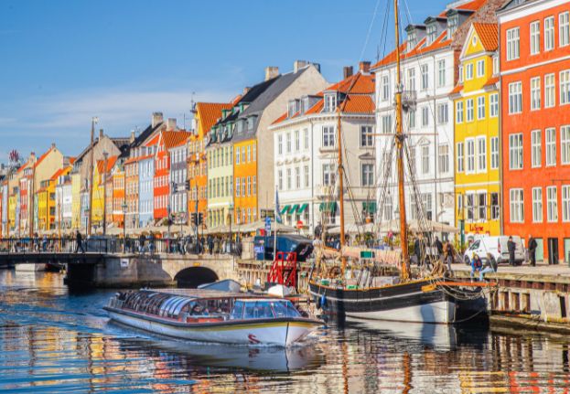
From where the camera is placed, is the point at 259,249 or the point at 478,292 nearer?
the point at 478,292

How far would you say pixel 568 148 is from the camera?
60.8 meters

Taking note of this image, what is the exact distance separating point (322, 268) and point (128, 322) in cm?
1422

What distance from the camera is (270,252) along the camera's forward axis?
250ft

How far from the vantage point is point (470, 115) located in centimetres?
7212

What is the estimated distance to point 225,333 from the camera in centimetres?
3953

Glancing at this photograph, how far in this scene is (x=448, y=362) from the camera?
114 ft

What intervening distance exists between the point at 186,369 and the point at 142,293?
1540 cm

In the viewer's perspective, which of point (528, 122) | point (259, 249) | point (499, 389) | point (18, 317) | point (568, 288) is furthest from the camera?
point (259, 249)

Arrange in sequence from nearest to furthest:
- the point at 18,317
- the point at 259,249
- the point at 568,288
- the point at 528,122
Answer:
the point at 568,288
the point at 18,317
the point at 528,122
the point at 259,249

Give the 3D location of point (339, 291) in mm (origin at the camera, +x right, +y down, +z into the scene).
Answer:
(2486, 4268, 51562)

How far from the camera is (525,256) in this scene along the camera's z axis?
60.6 m

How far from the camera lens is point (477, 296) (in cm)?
4512

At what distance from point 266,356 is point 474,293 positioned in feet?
38.9

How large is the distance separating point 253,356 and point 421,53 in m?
39.3

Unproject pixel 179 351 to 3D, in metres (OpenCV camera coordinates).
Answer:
(-3.62, 5.31, 39.12)

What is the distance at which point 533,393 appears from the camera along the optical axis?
2844 cm

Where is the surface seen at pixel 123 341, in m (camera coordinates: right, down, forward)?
(-6.13, 5.50, 43.31)

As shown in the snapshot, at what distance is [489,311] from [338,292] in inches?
316

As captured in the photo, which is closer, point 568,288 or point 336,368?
point 336,368

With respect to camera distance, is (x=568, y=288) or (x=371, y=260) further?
(x=371, y=260)

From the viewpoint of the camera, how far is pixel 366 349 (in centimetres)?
3888

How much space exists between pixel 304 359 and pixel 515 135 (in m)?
33.5
